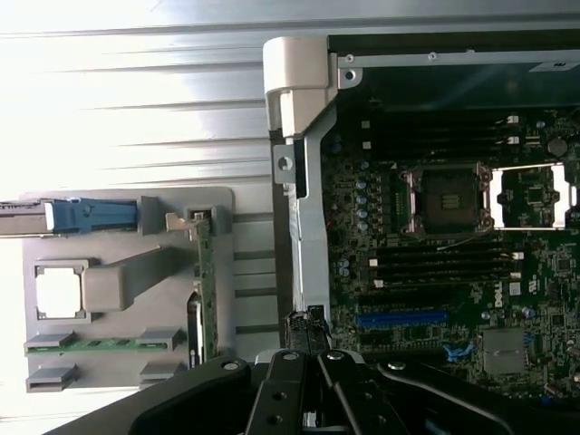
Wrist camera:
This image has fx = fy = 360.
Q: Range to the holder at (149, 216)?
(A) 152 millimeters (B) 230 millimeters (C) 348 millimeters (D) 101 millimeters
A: (C)
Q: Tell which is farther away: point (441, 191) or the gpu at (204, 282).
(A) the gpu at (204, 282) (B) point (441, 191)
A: (B)
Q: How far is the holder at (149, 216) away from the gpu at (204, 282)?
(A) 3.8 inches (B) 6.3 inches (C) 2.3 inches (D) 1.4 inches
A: (A)
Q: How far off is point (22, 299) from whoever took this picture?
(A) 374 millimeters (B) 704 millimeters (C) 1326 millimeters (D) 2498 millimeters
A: (A)
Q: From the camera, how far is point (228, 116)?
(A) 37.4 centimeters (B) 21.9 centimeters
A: (A)
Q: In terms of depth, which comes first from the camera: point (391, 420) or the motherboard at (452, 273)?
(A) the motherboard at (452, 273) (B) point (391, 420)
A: (B)
